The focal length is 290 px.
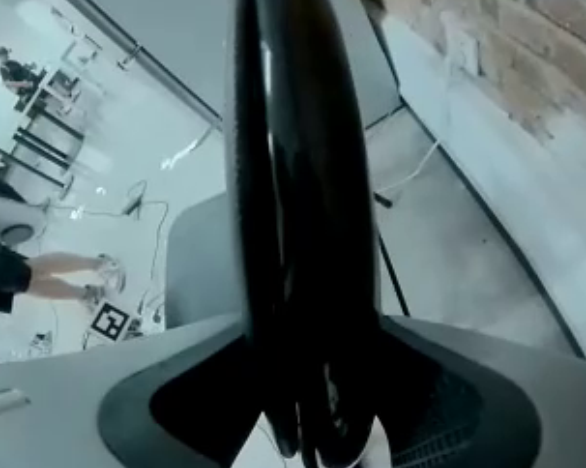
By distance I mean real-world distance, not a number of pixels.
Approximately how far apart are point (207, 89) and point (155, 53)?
0.161 m

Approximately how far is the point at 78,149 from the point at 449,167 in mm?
3618

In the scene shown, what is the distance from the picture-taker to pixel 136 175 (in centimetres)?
178.9

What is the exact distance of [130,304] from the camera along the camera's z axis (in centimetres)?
127.1

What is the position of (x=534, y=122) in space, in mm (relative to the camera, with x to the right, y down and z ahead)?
(364, -150, 332)

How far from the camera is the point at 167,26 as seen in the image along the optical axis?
0.510 metres

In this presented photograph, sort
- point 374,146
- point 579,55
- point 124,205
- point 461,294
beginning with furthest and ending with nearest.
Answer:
point 124,205
point 374,146
point 461,294
point 579,55

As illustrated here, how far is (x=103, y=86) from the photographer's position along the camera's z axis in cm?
327.3

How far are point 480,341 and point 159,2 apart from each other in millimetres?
717

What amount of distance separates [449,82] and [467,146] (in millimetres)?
168

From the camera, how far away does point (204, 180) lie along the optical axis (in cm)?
139.1

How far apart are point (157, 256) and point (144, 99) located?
1.771 m

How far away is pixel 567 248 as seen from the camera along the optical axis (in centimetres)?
39.7

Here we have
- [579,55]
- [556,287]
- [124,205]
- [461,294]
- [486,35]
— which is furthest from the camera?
[124,205]

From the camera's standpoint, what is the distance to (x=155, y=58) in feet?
1.863

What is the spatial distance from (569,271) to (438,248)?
0.327 m

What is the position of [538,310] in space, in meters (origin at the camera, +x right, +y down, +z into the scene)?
(0.550, 0.204, 0.551)

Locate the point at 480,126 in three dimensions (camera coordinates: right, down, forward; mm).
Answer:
(380, -203, 491)

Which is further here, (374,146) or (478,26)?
(374,146)

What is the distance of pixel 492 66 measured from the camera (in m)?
0.348

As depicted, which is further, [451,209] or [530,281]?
[451,209]

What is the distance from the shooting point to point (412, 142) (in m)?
0.832
